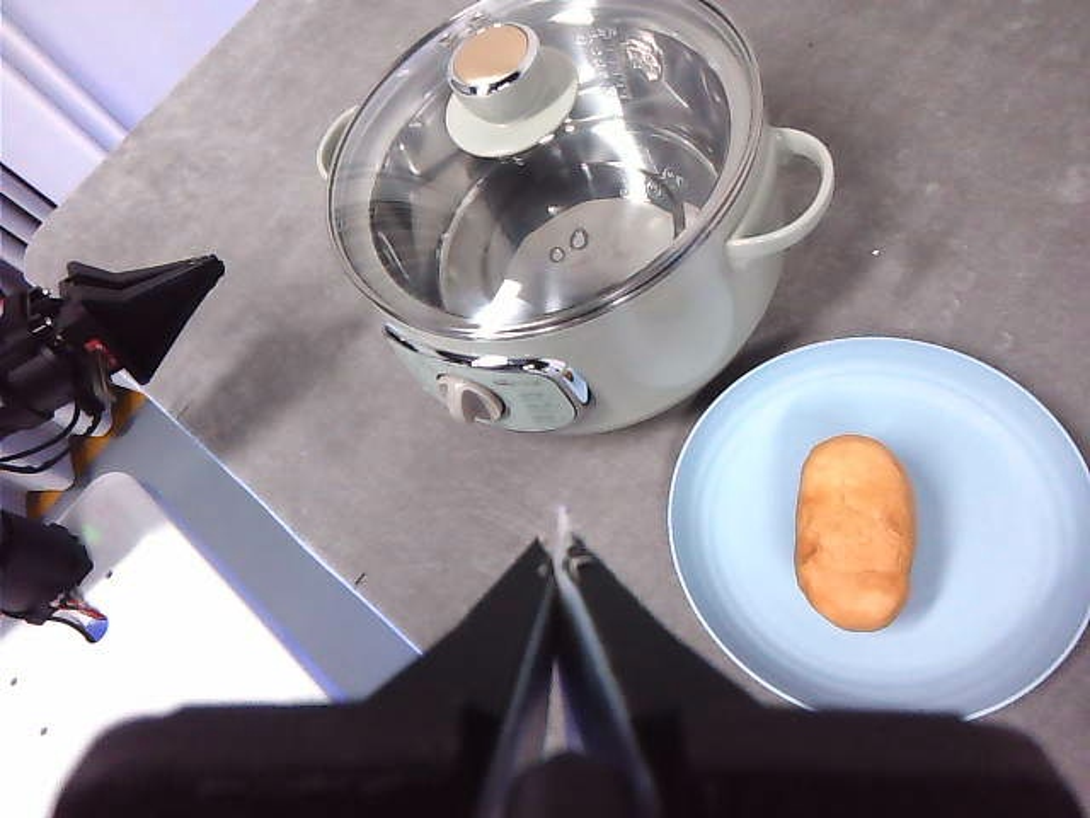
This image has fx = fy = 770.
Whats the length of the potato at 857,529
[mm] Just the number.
90
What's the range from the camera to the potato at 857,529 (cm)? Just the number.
34.9
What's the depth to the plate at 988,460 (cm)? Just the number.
39.2
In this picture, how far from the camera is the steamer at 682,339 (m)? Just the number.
0.389
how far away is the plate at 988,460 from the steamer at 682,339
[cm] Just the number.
16.7
